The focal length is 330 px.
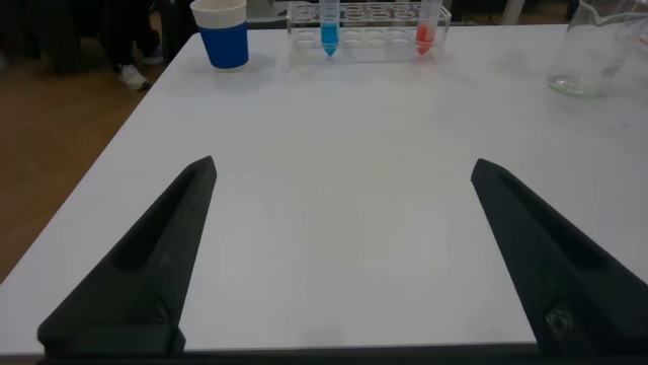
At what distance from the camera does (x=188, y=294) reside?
23.9 cm

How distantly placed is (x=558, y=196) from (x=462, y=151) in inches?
3.82

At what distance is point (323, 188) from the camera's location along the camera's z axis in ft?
1.038

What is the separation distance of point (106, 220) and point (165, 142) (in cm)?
11.5

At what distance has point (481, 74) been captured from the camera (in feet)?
1.586

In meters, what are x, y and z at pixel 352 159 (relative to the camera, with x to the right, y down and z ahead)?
(0.036, -0.023, 0.347)

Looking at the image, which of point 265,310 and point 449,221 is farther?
point 449,221

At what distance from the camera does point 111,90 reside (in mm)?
1958

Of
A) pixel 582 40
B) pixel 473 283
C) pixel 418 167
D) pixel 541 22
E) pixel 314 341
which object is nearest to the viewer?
pixel 314 341

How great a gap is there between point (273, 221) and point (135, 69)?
7.020 ft

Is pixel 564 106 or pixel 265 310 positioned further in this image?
pixel 564 106

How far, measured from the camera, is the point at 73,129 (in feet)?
5.501

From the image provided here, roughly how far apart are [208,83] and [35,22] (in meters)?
2.153

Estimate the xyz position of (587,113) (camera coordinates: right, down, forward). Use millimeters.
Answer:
(338, -86, 406)

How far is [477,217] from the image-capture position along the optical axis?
287 millimetres

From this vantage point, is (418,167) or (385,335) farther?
(418,167)

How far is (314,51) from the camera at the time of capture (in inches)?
21.07

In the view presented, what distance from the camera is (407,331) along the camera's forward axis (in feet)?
0.714

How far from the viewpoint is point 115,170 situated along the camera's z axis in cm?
33.8

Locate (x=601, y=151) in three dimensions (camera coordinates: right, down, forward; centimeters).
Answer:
(30.8, -3.2, 35.1)

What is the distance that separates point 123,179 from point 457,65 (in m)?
0.483

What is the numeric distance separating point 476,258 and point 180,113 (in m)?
0.371

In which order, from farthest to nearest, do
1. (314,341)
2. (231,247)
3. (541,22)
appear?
(541,22) > (231,247) > (314,341)
